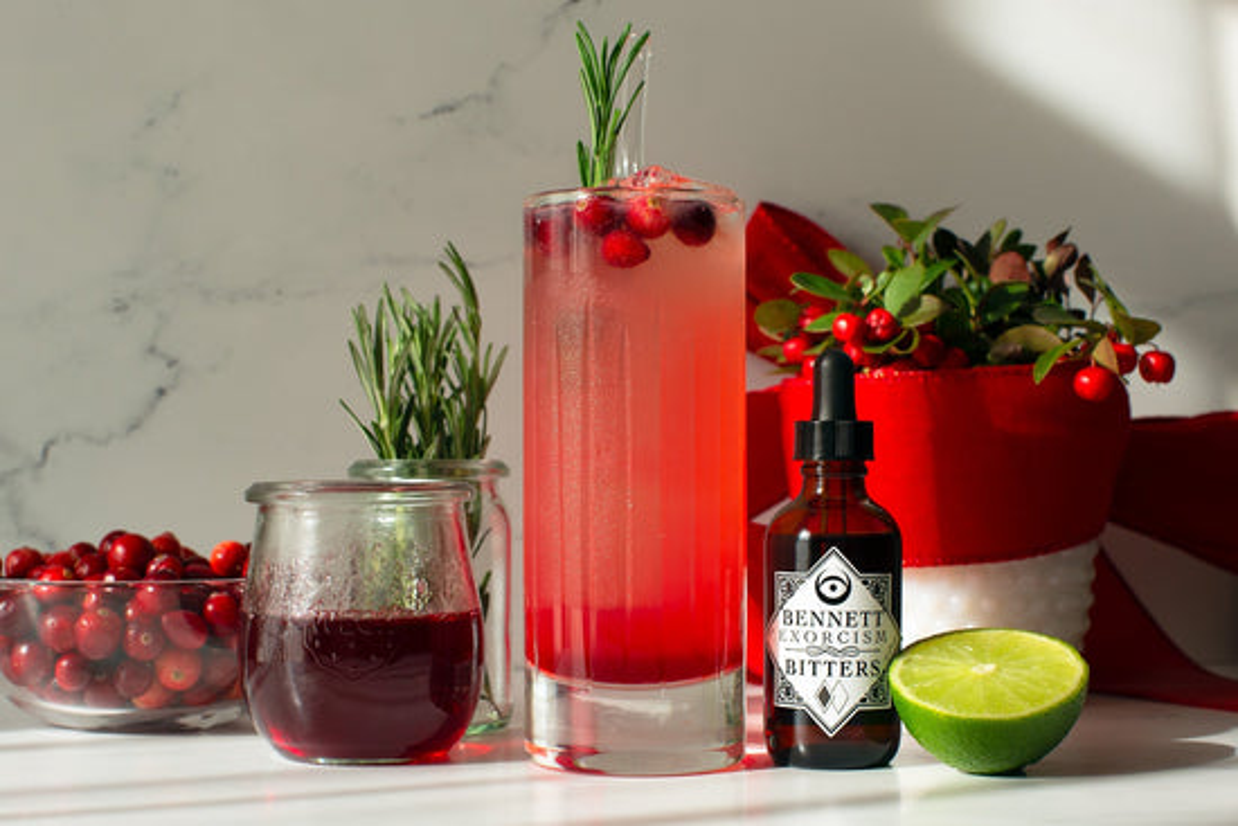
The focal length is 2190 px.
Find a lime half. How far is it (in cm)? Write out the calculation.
Pixel: (989, 696)
Edge pixels: (894, 696), (1086, 694)
Apparent size = √((1086 − 894)² + (696 − 694)²) = 192 px
Actual size ≈ 5.4 cm
Distance = focal length × actual size ÷ apparent size = 2190 × 5.4 ÷ 192 = 61.6 cm
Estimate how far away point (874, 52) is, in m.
0.878
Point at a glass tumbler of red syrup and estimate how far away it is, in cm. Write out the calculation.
Pixel: (361, 620)
Edge pixels: (354, 480), (368, 761)
Apparent size = √((368 − 354)² + (761 − 480)²) = 281 px
Actual size ≈ 8.2 cm
Distance = focal length × actual size ÷ apparent size = 2190 × 8.2 ÷ 281 = 63.9 cm
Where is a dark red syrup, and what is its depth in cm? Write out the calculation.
Pixel: (363, 683)
Edge pixels: (246, 685), (480, 680)
Apparent size = √((480 − 246)² + (685 − 680)²) = 234 px
Actual size ≈ 6.7 cm
Distance = focal length × actual size ÷ apparent size = 2190 × 6.7 ÷ 234 = 62.7 cm
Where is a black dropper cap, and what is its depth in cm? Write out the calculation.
Pixel: (833, 415)
Edge pixels: (833, 349), (833, 460)
Apparent size = 460 − 349 = 111 px
Actual size ≈ 3.2 cm
Distance = focal length × actual size ÷ apparent size = 2190 × 3.2 ÷ 111 = 63.1 cm
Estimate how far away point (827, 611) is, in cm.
63.1
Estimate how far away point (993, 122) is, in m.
0.893
